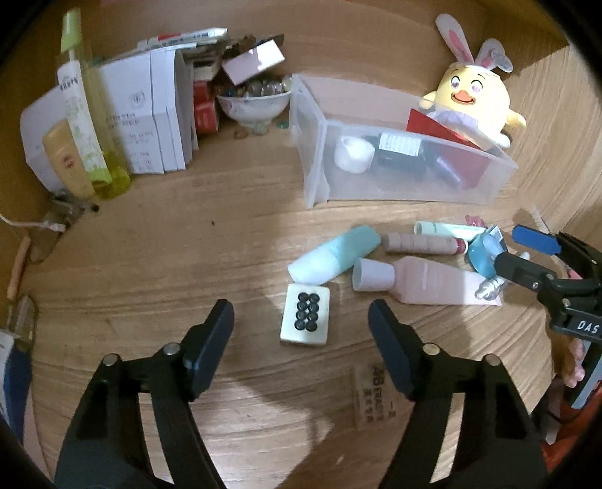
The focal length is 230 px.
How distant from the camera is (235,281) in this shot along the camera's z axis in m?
0.147

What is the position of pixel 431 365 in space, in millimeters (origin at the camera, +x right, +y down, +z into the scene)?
(45, 42, 61)

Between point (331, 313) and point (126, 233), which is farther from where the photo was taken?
point (126, 233)

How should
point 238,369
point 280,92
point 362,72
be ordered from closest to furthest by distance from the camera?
point 238,369 < point 280,92 < point 362,72

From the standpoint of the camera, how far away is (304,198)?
0.659 ft

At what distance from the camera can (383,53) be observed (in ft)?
0.921

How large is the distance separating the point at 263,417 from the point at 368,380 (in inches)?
2.35

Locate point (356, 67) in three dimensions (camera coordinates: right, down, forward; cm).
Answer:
(9.4, -29.9, 30.3)

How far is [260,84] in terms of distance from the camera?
23.5 cm

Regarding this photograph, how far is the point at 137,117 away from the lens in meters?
0.156

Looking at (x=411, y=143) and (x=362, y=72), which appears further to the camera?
(x=362, y=72)

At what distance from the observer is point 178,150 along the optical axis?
7.74 inches

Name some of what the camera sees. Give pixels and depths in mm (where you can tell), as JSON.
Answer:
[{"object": "white mahjong tile", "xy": [305, 319], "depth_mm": 118}, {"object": "teal bottle", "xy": [335, 254], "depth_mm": 150}, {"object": "brown tube", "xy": [425, 243], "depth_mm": 164}, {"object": "green spray bottle", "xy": [83, 113]}, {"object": "pink bottle", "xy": [418, 280], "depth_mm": 143}]

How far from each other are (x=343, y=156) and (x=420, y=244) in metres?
0.090

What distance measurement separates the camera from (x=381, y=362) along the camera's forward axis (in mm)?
109

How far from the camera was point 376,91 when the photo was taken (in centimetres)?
24.8

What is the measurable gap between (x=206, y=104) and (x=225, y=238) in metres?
0.173

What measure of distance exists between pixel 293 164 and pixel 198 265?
0.144 metres
